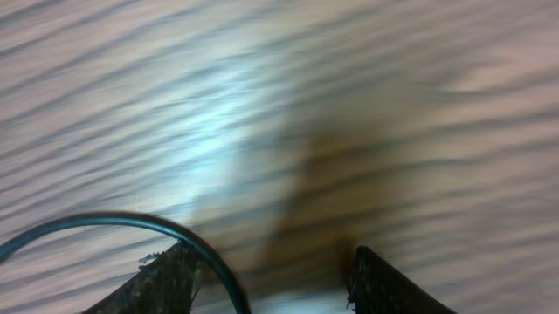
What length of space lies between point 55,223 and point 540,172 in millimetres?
170

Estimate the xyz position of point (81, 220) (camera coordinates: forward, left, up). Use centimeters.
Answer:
(9.7, 6.7, -2.2)

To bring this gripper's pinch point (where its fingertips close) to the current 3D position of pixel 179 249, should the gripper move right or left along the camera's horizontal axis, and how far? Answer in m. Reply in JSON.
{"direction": "left", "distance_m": 0.029}

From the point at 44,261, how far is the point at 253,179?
0.08 m

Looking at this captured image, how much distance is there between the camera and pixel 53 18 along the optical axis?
0.307 ft

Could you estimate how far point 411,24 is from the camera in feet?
0.31

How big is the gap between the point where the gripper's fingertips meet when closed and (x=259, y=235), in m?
0.01

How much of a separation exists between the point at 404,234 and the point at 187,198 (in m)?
0.08

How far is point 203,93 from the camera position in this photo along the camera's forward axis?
9.6 cm

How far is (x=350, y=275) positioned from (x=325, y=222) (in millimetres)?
21

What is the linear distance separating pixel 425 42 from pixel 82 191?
0.421 ft

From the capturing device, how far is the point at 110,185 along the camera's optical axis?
0.10 m

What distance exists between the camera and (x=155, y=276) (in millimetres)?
68

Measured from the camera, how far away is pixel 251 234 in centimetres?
9.9

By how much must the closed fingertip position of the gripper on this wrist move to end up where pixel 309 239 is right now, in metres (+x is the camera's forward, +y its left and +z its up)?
(0.004, -0.012, 0.006)

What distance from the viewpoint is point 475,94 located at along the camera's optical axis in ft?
0.32

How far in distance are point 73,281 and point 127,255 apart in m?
0.02

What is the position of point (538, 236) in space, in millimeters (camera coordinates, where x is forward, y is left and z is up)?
(100, -93, -29)

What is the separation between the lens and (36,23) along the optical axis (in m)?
0.09

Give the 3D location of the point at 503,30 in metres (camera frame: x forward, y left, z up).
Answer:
(0.095, -0.077, 0.042)

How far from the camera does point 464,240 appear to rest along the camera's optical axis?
10.0 centimetres
